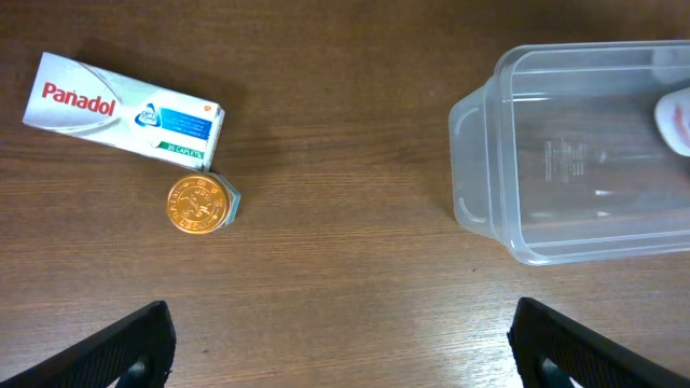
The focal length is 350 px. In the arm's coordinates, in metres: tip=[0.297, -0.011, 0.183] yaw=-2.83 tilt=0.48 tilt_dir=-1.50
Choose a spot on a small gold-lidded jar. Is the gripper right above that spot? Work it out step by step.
Small gold-lidded jar: at (202, 195)
Where the gripper would land: (315, 238)
Gap right in the image ≈ -0.075 m
Gap up in the image ≈ 0.034 m
Image right, in the arm's axes = (cos(yaw), sin(yaw)) = (cos(-2.83), sin(-2.83)) = (-0.952, -0.307)
Image up, in the arm's axes = (-sin(yaw), cos(yaw)) = (0.307, -0.952)
Move = gap right × image right + gap up × image up = -0.075 × (-0.952, -0.307) + 0.034 × (0.307, -0.952) = (0.082, -0.009) m
Target = tip + move = (0.297, -0.011) + (0.082, -0.009) = (0.379, -0.020) m
Length of the move = √(0.082² + (-0.009)²) = 0.082 m
Lined up (within 0.02 m)? 0.082 ≥ 0.02, so no
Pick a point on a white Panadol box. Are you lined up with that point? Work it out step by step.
White Panadol box: at (94, 106)
Where the gripper would land: (315, 238)
Gap right in the image ≈ -0.154 m
Gap up in the image ≈ 0.096 m
Image right, in the arm's axes = (cos(yaw), sin(yaw)) = (cos(-2.83), sin(-2.83)) = (-0.952, -0.307)
Image up, in the arm's axes = (-sin(yaw), cos(yaw)) = (0.307, -0.952)
Move = gap right × image right + gap up × image up = -0.154 × (-0.952, -0.307) + 0.096 × (0.307, -0.952) = (0.176, -0.044) m
Target = tip + move = (0.297, -0.011) + (0.176, -0.044) = (0.473, -0.055) m
Length of the move = √(0.176² + (-0.044)²) = 0.181 m
Lined up (within 0.02 m)? 0.181 ≥ 0.02, so no
